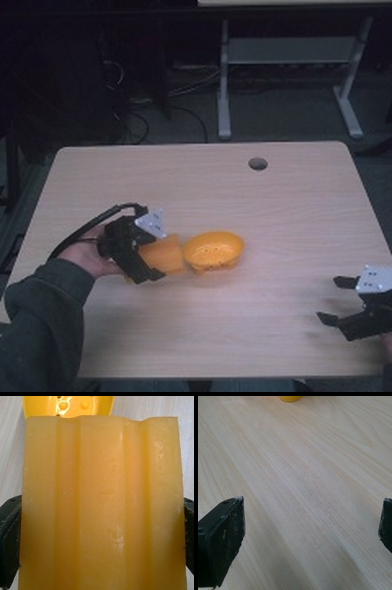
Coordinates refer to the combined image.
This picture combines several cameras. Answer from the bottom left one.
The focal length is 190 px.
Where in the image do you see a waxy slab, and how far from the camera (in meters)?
(101, 507), 0.076 meters

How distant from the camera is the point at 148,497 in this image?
0.079 metres

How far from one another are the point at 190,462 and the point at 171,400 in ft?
0.228

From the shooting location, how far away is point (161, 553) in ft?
0.257

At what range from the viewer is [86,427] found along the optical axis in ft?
0.257

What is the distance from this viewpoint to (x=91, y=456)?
0.077 meters

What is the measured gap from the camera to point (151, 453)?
8.1 centimetres

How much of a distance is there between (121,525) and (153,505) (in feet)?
0.051

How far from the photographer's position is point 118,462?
0.258ft

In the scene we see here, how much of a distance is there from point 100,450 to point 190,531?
0.049 meters

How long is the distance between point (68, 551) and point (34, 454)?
0.139 ft

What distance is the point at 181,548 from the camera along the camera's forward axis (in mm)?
80

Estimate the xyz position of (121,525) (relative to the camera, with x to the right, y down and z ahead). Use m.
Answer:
(0.009, 0.013, 0.077)

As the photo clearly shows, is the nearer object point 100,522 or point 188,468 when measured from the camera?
point 100,522

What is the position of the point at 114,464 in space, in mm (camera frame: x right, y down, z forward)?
(7, -12, 78)

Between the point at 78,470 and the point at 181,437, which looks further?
the point at 181,437

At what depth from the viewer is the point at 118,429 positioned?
79mm

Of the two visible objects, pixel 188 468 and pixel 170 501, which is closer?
pixel 170 501
